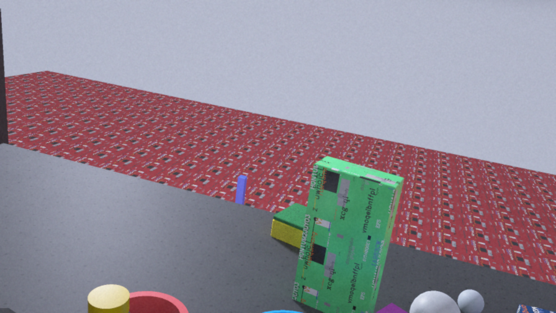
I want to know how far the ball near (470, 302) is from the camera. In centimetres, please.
59.9 cm
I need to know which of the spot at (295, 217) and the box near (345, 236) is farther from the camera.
the spot at (295, 217)
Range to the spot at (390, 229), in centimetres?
54.2 cm
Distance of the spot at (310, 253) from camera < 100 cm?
yes
